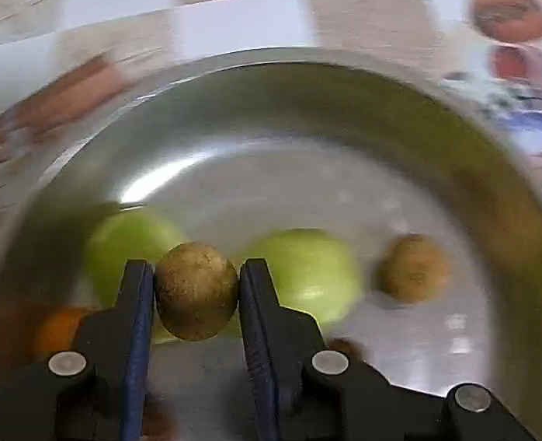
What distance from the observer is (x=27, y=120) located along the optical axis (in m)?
0.21

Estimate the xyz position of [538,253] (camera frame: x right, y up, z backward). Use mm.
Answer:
(107, -17, -169)

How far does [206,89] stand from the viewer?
0.620 feet

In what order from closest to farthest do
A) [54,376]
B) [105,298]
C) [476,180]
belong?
[54,376] → [105,298] → [476,180]

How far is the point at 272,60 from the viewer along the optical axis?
186 millimetres

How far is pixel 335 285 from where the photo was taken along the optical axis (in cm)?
15.8

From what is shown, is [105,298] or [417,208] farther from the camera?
[417,208]

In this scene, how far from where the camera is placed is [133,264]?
0.382 feet

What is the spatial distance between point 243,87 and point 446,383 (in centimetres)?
14.8

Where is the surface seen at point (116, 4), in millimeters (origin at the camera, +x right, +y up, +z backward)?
(-83, 117, -231)

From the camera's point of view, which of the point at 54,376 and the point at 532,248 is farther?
the point at 532,248

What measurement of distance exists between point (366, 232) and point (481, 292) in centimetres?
5.7

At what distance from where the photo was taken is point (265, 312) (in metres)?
0.10

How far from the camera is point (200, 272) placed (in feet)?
0.40

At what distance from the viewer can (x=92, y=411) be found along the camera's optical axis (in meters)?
0.07

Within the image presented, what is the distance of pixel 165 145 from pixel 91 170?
34 mm

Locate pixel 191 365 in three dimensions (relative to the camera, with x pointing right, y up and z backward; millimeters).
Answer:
(-30, -58, -181)

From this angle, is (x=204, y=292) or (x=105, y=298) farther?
(x=105, y=298)

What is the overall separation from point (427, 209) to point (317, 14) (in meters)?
0.11

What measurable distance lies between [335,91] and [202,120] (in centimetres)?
5.7

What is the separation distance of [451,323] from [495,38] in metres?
0.14

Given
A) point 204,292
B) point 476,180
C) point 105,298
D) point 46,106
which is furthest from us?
point 46,106

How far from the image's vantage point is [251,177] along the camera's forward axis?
0.20 meters
